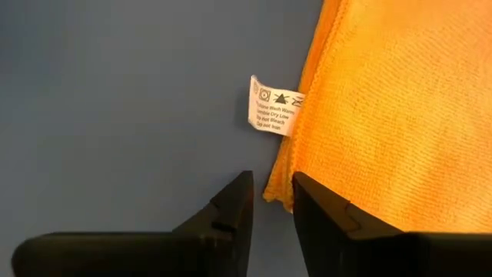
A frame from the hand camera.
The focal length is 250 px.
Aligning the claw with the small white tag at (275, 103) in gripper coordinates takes 0.1 in right and 1.2 in up.
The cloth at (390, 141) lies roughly 2.5 in from the fingertips.
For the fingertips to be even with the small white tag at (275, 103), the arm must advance 0.8 in.
